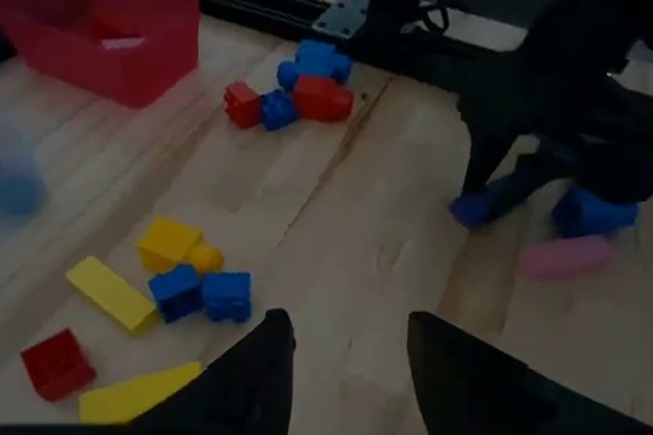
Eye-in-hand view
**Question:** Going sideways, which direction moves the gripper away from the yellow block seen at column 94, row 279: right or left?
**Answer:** Right.

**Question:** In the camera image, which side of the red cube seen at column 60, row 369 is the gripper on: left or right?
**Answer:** Right.

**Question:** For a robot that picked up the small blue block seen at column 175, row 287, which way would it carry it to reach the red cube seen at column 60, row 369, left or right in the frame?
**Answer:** Left.

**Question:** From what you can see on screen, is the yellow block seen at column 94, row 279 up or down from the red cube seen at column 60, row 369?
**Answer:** Up.

